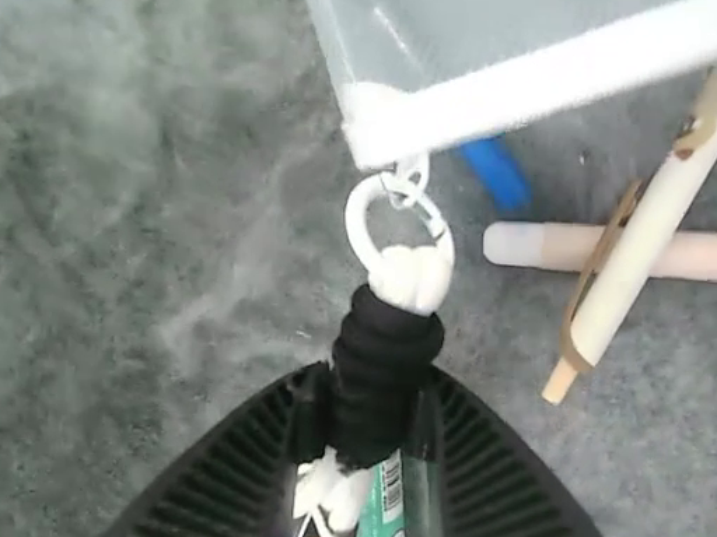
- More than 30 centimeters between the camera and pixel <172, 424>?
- No
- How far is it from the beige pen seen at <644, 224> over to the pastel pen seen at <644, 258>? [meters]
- 0.008 meters
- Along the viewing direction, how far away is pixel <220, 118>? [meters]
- 0.169 meters
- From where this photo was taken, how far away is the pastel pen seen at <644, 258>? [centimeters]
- 15.3 centimeters
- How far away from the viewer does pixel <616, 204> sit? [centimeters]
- 16.3 centimeters
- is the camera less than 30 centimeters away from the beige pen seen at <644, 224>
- Yes
